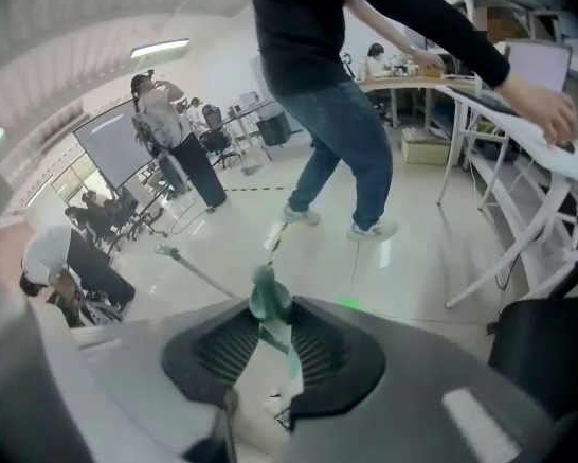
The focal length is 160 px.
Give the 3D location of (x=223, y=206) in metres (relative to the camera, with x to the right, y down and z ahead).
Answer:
(-0.762, -0.295, 1.769)

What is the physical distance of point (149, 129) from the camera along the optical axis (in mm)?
928

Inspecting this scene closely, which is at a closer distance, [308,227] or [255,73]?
[308,227]

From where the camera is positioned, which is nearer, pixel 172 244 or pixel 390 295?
pixel 390 295

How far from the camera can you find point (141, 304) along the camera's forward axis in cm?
112.3

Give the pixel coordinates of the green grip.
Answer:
[275,309]

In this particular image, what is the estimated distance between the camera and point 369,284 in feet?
2.594

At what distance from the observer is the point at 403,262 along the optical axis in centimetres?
79.4

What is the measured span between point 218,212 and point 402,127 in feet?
9.034

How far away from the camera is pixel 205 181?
60.49 inches

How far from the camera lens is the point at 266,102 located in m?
2.279

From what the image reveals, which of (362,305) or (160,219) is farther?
(160,219)

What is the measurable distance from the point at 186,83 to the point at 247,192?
3.999 metres

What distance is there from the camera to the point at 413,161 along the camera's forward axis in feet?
4.043

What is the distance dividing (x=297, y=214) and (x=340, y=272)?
1.533 feet

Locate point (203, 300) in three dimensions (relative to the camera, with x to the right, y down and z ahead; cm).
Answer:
(-59.4, 49.7, 100.5)

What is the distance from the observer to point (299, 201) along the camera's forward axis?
1.006 meters

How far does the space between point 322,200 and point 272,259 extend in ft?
2.082
